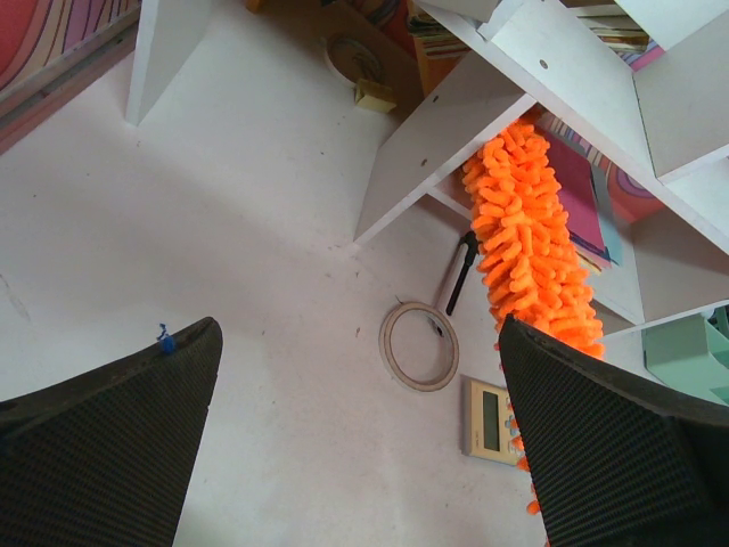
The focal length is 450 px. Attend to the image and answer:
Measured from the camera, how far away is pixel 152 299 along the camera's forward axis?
35.5 centimetres

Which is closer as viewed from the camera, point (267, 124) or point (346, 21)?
point (267, 124)

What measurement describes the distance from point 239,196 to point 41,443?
1.269ft

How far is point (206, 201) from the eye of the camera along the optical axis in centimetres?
41.4

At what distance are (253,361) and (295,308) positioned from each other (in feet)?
0.215

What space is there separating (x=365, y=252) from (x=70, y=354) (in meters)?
0.285

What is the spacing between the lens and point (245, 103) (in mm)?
484

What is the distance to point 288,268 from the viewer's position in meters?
0.432

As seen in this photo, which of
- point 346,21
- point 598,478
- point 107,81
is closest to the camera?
point 598,478

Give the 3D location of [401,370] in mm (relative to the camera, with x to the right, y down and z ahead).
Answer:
(37, 98, 448)

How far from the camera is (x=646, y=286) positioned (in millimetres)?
531

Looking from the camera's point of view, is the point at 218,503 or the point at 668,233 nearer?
the point at 218,503

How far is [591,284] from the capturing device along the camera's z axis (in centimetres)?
48.9

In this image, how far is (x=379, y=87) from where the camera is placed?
588mm

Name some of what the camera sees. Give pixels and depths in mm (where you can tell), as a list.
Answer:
- shelf board (456, 125): 388 mm
- tape ring (419, 344)
- duster (530, 239): 320 mm

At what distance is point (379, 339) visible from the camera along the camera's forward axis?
0.452 meters

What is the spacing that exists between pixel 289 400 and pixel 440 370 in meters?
0.174

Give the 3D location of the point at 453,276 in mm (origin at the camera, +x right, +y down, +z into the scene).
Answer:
(107, 4, 539)
